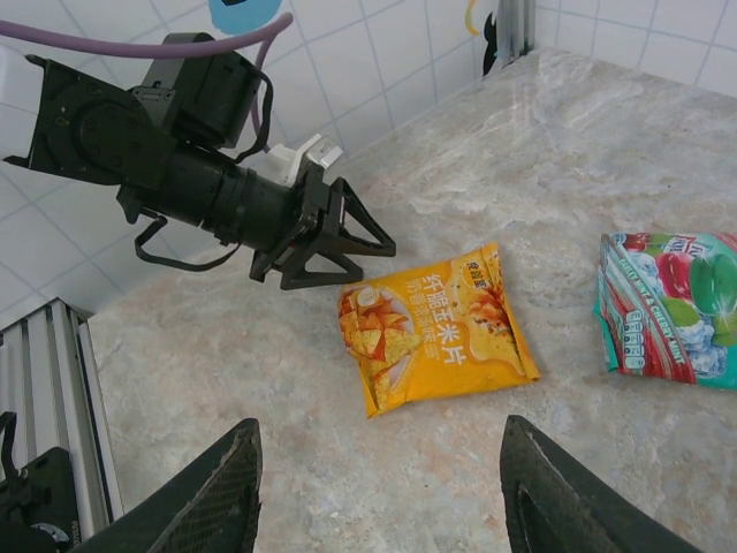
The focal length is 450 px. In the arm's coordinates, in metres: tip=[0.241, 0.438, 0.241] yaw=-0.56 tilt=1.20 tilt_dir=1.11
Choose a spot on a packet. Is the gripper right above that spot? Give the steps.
Packet: pixel (431, 331)
Where the gripper would land: below the image
Offset right in the image ≈ -0.011 m
Offset up in the image ≈ 0.167 m
Image right, in the arm's axes = (cos(yaw), sin(yaw)) = (cos(-0.56), sin(-0.56)) = (0.847, -0.531)
Image up, in the arm's axes = (-sin(yaw), cos(yaw)) = (0.531, 0.847)
Move = offset right × image right + offset up × image up = -0.011 × (0.847, -0.531) + 0.167 × (0.531, 0.847) = (0.079, 0.147) m
New position = tip + move = (0.241, 0.438) + (0.079, 0.147) = (0.320, 0.585) m
Length of the move = √(0.079² + 0.147²) = 0.167 m
Lined up (within 0.02 m)? 0.167 ≥ 0.02, so no
